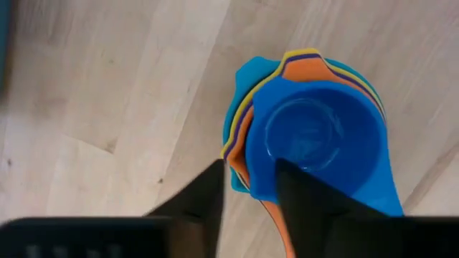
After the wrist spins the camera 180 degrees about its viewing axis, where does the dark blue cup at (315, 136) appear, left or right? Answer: left
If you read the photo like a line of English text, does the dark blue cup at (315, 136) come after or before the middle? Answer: after
